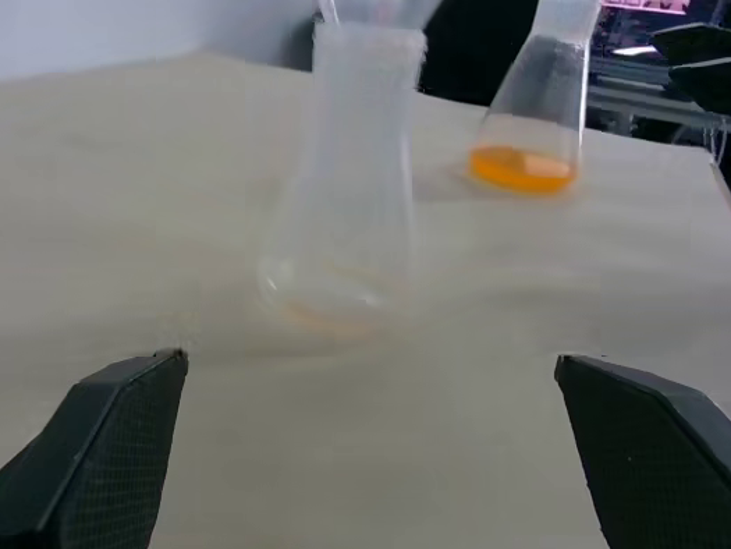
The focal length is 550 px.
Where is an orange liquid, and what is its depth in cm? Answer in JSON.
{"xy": [503, 166], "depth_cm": 42.2}
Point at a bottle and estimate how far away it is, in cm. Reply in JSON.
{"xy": [527, 152], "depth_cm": 41.1}
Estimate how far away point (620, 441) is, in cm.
8.2
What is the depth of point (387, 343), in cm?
25.1
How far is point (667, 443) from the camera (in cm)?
7.1
